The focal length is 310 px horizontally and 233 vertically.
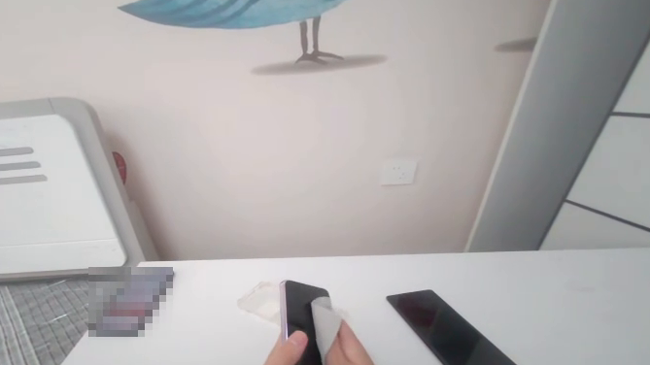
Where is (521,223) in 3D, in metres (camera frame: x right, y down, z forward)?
(0.494, 0.151, 0.941)

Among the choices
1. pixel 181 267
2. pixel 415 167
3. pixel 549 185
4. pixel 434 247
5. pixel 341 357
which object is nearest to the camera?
pixel 341 357

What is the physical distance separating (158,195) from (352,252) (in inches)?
26.87

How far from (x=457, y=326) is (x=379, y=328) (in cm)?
9.4

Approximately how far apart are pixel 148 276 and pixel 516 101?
979 mm

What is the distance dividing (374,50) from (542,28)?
1.122 feet

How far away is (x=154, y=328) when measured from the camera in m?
0.370

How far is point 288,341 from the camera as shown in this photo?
247 millimetres

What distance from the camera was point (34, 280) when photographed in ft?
2.263

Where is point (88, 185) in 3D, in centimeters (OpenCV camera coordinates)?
(-54.5, 0.3, 61.9)

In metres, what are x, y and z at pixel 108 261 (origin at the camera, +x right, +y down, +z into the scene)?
(-0.557, 0.269, 0.674)

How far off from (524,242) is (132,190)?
109.3cm

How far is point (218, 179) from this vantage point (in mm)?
875

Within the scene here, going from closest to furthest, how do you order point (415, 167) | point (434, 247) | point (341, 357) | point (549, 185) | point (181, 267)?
point (341, 357), point (181, 267), point (549, 185), point (415, 167), point (434, 247)

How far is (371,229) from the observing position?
1.061 m

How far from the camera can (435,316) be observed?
0.425 m

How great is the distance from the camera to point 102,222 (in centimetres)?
64.8

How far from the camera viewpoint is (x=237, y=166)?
34.50 inches

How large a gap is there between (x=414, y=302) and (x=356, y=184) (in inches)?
22.45

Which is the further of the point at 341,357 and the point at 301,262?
the point at 301,262

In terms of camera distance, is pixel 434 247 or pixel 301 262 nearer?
pixel 301 262

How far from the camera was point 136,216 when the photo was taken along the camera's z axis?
74.3 cm
